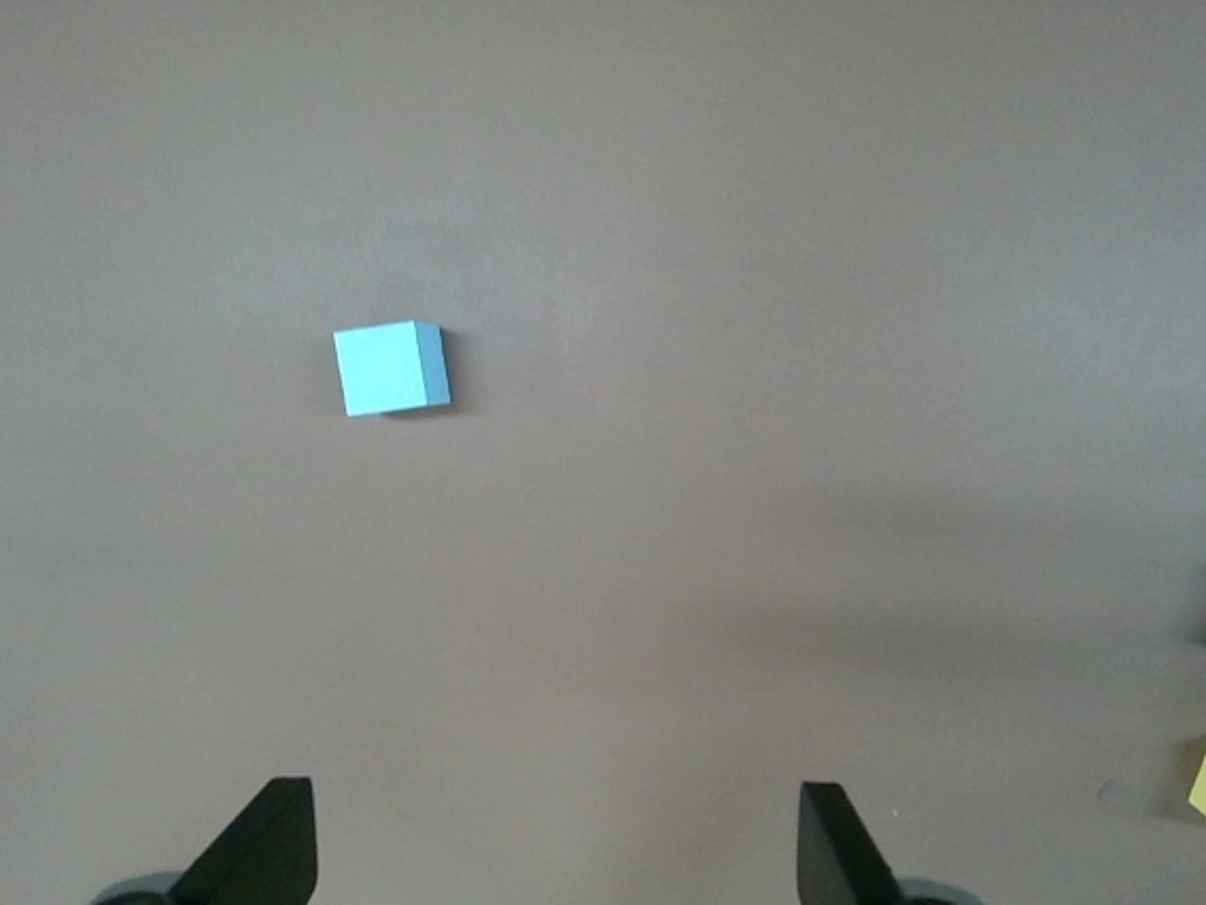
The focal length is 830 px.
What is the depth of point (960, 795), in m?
0.66
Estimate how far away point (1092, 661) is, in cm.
62.9
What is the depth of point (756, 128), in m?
0.59
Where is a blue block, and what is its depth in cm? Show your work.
Pixel: (391, 366)
Edge pixels: (341, 375), (442, 360)
Apparent span = sqrt((442 - 341)^2 + (375 - 360)^2) = 102 px
Actual span: about 7.3 cm
Depth = focal length * actual span / apparent span = 830 * 7.3 / 102 = 59.4 cm
